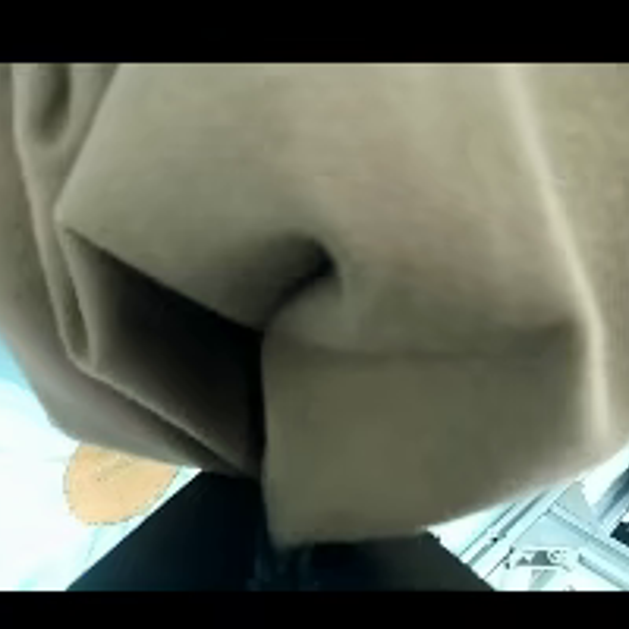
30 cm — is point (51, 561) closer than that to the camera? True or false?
true
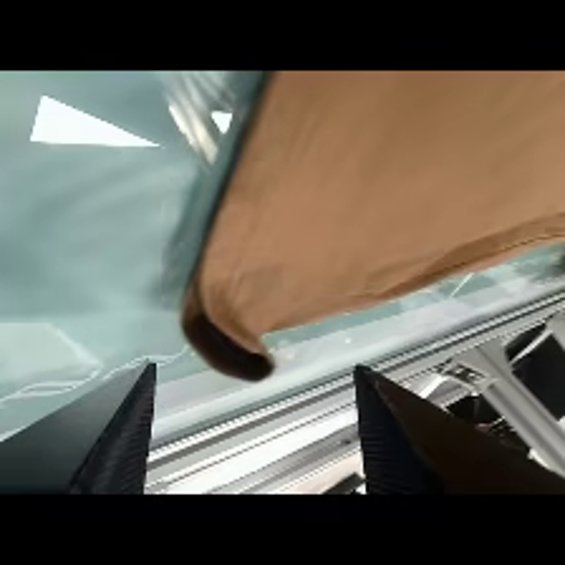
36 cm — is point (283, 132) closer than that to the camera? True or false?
true
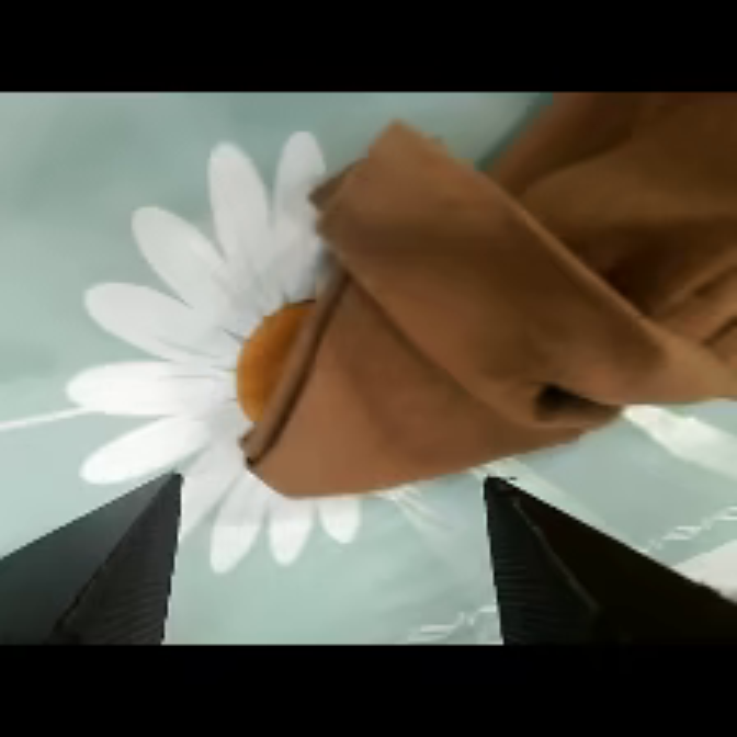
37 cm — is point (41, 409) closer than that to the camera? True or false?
true
